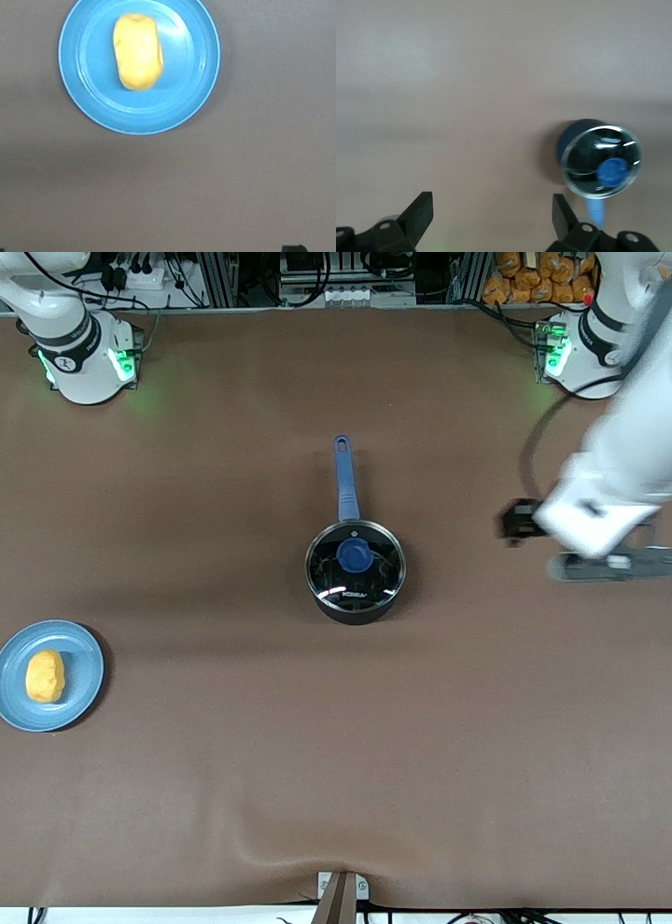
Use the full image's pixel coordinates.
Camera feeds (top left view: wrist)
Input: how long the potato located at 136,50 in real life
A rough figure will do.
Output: 9 cm
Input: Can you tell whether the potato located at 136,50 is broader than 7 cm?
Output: No
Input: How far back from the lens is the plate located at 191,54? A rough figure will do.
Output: 58 cm
